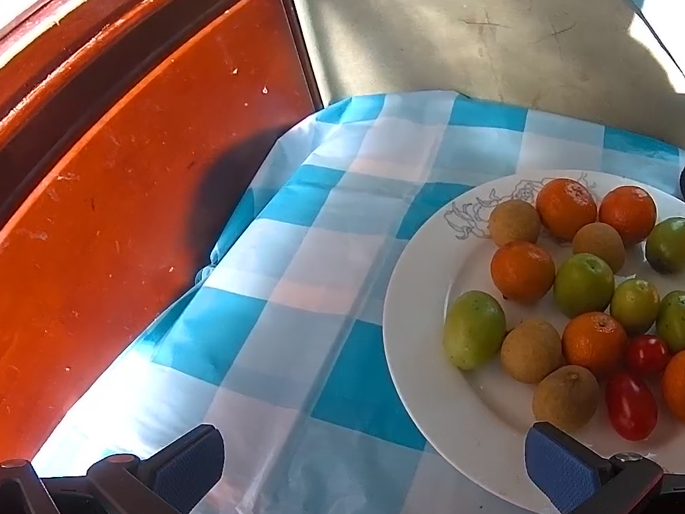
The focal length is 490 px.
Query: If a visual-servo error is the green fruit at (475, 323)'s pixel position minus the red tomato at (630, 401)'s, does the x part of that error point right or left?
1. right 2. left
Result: 2. left
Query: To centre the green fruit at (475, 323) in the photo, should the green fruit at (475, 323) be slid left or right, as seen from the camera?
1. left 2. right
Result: 1. left
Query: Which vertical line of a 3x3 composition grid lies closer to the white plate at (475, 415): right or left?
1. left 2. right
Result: 2. right
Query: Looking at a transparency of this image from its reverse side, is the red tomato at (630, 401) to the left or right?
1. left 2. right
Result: 1. left
